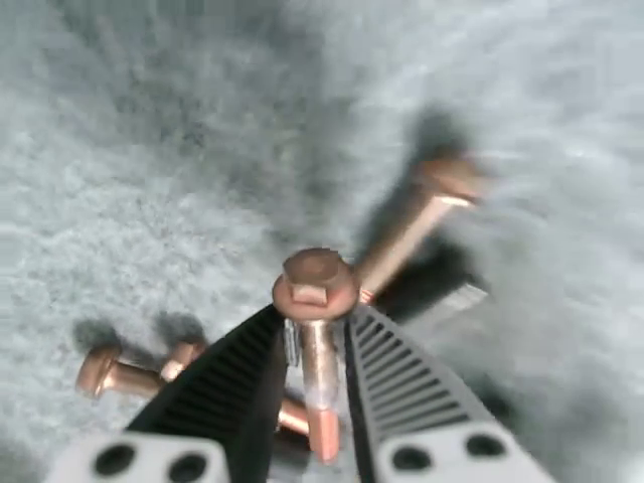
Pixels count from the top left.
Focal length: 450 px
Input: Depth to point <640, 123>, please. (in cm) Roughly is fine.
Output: 12 centimeters
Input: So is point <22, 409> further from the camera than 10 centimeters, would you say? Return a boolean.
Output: true
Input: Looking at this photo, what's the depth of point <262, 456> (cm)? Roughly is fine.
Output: 9 centimeters
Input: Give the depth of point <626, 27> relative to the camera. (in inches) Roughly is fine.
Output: 4 inches
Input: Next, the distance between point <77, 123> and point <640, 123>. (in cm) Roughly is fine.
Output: 15 centimeters
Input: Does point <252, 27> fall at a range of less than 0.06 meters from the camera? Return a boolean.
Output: false
